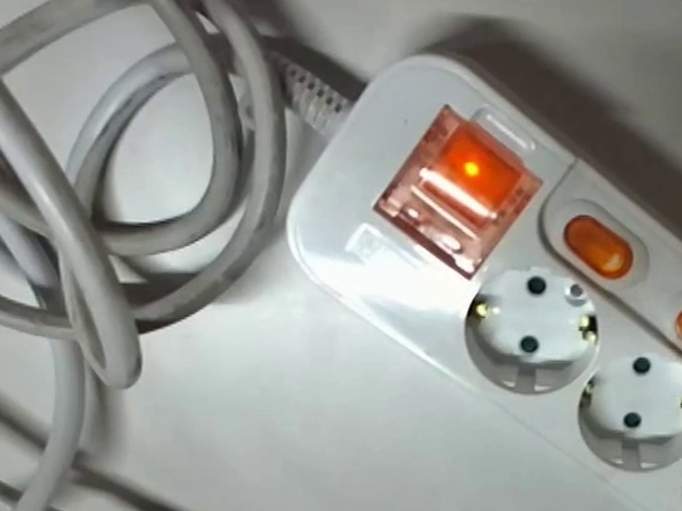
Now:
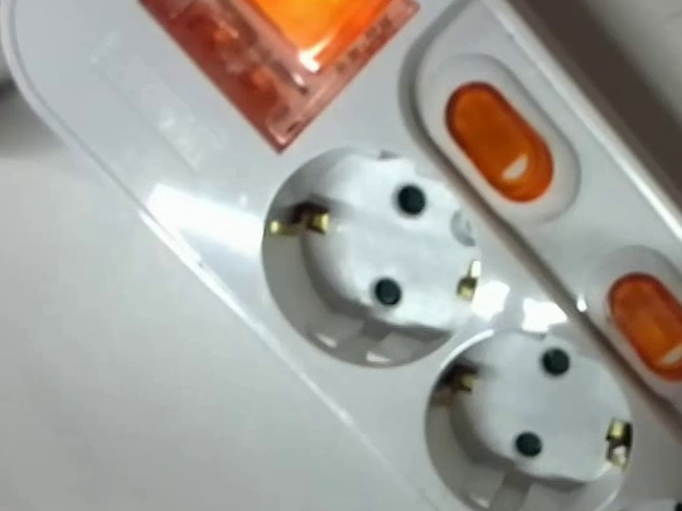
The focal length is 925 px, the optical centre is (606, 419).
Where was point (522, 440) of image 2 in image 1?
[627, 418]
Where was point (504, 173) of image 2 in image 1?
[605, 265]
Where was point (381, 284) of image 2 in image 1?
[524, 340]
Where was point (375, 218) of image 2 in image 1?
[515, 301]
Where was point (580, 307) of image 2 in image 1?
[661, 332]
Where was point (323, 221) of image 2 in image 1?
[481, 309]
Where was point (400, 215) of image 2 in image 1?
[530, 296]
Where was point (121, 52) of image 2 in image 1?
[365, 240]
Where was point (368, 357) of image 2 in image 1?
[535, 388]
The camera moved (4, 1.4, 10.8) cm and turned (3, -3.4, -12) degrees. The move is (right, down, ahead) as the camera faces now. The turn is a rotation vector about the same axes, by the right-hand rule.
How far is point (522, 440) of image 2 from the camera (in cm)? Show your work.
In image 1: (627, 418)
Lens distortion: small
Corrected for the turn = (627, 418) rotated by (-3, 3.4, 12) degrees = (676, 476)
Disparity in x = 676 − 522 = 154 px
Pixels from centre = 676 − 606 = 70 px
Depth = (focal length × move right − pixels from centre × move ahead) / disparity = (925 × 4 − 70 × 10.8) / 154 = (3700 − 756) / 154 = 2944 / 154 = 19.1 cm
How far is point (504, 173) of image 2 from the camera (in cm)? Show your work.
In image 1: (605, 265)
Lens distortion: small
Corrected for the turn = (605, 265) rotated by (-3, 3.4, 12) degrees = (686, 323)
Disparity in x = 686 − 504 = 182 px
Pixels from centre = 686 − 606 = 80 px
Depth = (focal length × move right − pixels from centre × move ahead) / disparity = (925 × 4 − 80 × 10.8) / 182 = (3700 − 864) / 182 = 2836 / 182 = 15.6 cm
